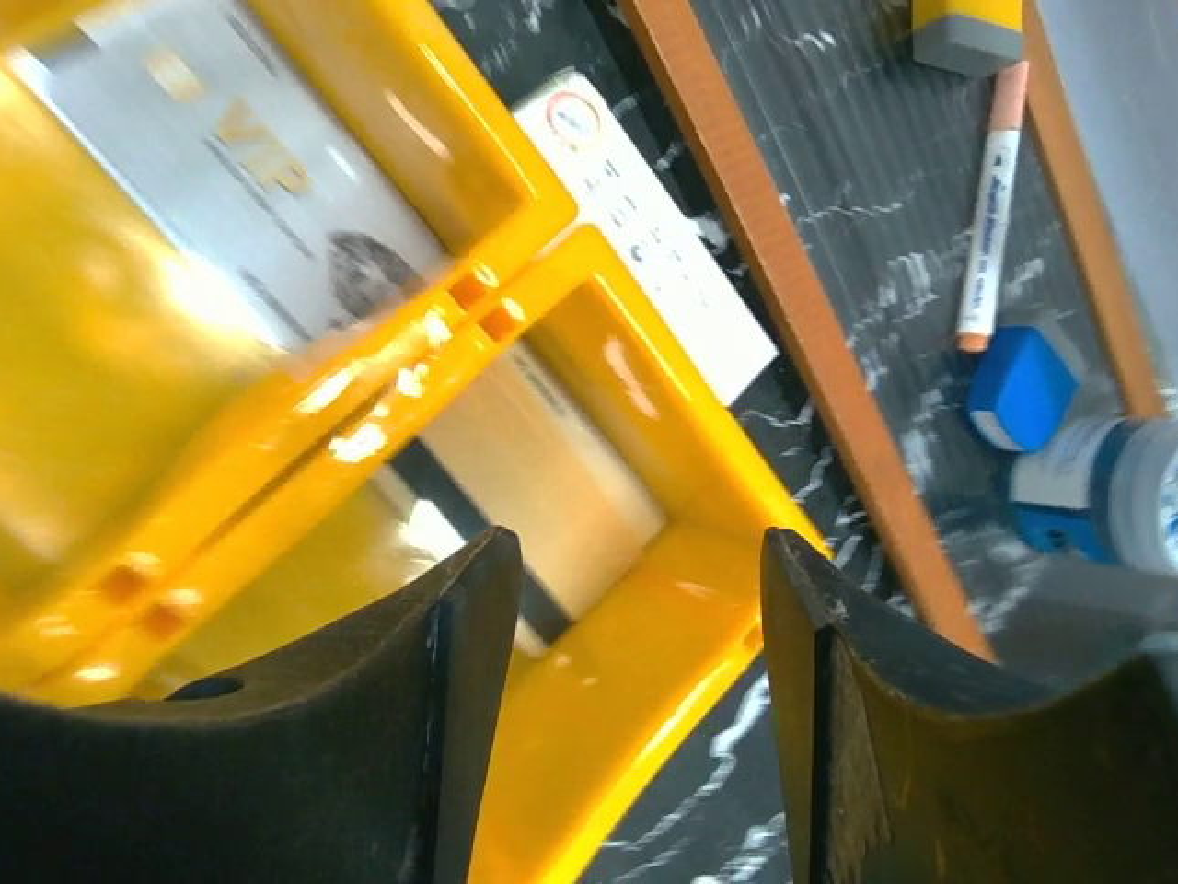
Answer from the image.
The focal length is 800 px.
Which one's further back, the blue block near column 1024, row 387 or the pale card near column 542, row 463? The blue block
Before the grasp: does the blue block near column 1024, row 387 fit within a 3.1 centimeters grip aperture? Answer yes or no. No
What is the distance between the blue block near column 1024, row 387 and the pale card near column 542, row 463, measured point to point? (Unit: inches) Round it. Around 8 inches
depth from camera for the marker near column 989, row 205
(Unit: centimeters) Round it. Around 33 centimeters
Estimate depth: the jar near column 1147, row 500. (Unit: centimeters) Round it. Around 30 centimeters
